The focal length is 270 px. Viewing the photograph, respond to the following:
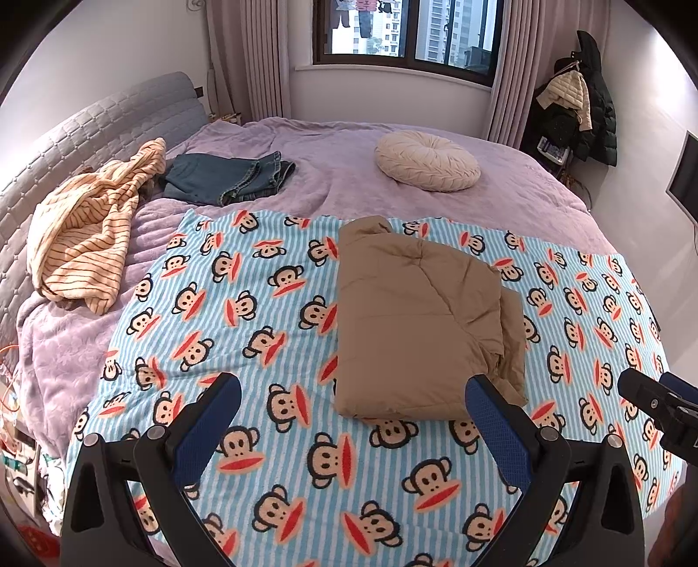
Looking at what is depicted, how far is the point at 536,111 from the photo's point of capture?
3.931 ft

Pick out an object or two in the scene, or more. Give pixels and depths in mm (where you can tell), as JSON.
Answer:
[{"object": "blue striped monkey-print blanket", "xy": [244, 331], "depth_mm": 463}, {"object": "grey headboard", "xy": [87, 122]}, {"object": "round cream cushion", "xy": [428, 161], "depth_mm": 716}, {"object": "striped cream garment", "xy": [87, 230]}, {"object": "tan padded garment", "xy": [418, 318], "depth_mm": 361}, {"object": "purple bedspread", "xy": [331, 174], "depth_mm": 836}]

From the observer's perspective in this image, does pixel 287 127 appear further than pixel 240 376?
Yes

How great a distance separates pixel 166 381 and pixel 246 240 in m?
0.361

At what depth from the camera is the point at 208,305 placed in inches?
19.32

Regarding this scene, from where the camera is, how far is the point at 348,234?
0.501 m

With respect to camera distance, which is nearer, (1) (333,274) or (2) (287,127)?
(1) (333,274)

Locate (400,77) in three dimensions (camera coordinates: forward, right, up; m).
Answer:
(1.345, 0.326, 1.484)

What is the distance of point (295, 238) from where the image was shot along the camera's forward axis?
0.609 m

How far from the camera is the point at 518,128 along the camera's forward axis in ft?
4.409

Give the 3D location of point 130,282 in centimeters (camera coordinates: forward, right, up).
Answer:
(48.6, -53.3, 3.7)

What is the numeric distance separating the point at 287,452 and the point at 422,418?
19.6 cm

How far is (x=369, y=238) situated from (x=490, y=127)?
170.5 centimetres

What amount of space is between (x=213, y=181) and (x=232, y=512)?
0.904 metres

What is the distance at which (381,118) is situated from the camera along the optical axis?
1.608 metres

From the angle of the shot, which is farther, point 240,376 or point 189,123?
point 189,123

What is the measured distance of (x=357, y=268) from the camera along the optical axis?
43.4cm

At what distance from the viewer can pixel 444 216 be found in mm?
677
